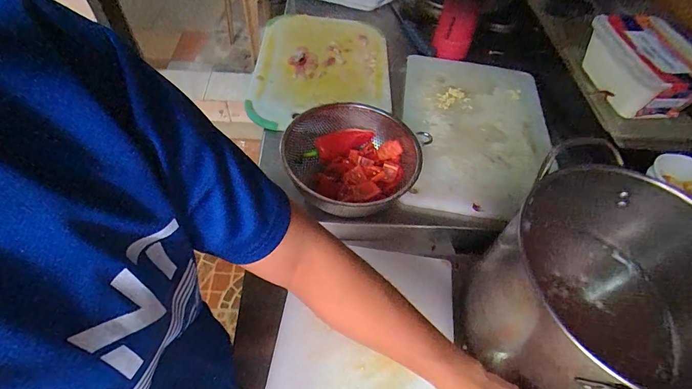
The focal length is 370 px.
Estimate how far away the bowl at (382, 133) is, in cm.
52.3
